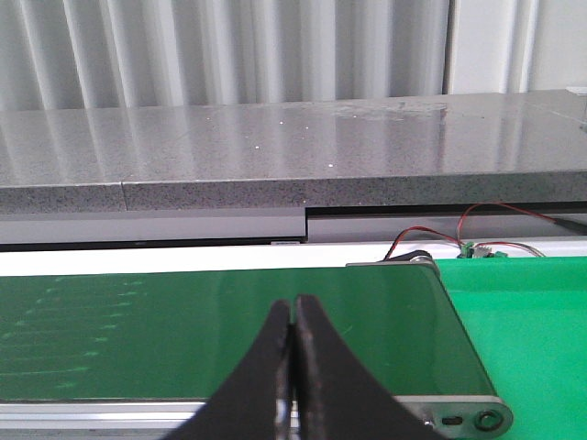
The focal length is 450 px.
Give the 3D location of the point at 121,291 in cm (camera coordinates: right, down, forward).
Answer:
(-14.1, 6.8, 37.9)

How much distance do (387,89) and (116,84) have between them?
636mm

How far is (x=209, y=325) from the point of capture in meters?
0.331

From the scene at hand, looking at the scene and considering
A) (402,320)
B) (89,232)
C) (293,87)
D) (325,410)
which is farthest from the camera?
(293,87)

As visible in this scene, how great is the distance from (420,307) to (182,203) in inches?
13.20

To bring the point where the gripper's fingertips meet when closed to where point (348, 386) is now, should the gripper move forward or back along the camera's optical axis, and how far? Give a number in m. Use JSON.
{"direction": "back", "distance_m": 0.043}

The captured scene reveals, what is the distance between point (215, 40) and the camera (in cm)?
97.2

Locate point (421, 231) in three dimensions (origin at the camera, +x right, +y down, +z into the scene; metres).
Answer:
(0.167, 0.028, 0.578)

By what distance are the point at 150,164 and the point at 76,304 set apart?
30.1cm

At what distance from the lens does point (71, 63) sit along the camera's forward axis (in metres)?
1.045

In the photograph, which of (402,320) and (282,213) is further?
(282,213)

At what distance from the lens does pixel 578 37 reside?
3.297 feet

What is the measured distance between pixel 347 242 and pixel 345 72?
1.870 feet

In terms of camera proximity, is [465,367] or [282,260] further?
[282,260]

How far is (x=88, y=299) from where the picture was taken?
14.57 inches

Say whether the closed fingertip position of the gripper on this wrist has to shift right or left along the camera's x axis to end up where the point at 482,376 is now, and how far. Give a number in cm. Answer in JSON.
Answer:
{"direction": "right", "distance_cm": 11.2}

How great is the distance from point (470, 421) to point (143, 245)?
469mm

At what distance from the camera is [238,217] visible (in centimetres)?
59.0

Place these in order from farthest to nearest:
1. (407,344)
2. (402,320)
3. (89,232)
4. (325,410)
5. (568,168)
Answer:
(89,232), (568,168), (402,320), (407,344), (325,410)

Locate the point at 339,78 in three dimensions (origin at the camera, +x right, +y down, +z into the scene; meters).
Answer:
(0.113, -0.299, 1.032)

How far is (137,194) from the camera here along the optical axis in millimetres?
564

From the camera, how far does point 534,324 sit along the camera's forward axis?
411 mm

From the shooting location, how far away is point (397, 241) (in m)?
0.529

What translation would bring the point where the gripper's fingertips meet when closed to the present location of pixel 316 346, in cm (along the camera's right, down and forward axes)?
(0.2, -0.6, -3.0)

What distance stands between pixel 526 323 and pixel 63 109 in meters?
1.087

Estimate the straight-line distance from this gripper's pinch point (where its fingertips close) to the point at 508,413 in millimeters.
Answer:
198

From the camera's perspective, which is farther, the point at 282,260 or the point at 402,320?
the point at 282,260
